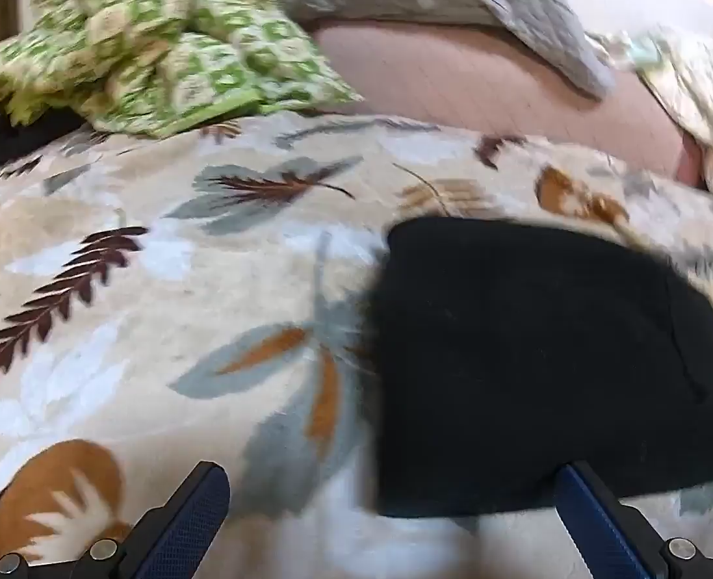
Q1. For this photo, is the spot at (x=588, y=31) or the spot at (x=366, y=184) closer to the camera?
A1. The spot at (x=366, y=184)

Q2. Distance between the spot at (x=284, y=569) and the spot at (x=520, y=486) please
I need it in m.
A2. ~0.088 meters

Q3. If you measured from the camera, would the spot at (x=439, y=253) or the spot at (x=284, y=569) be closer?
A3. The spot at (x=284, y=569)

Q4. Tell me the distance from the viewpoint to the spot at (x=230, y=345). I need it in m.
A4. ~0.184 meters

